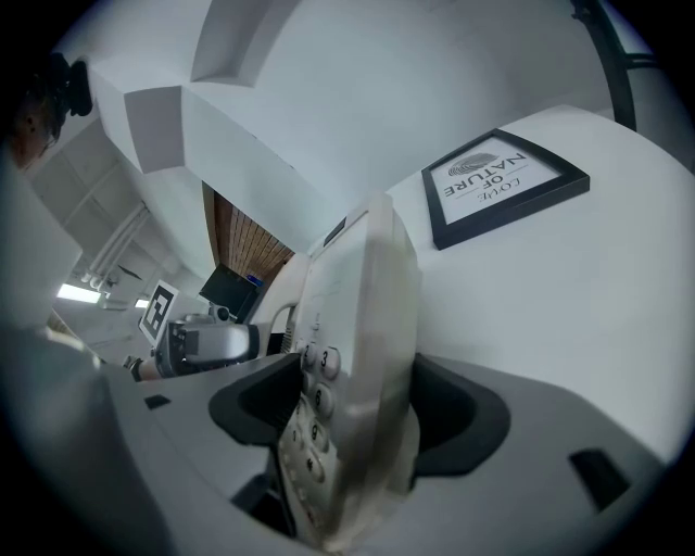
farther target (pixel 386,387, pixel 418,177):
Pixel 418,177.
depth to pixel 206,197:
76.5 centimeters.
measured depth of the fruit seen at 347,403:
Not found.
the number keys seen at 324,402 depth value:
6.5 centimeters.
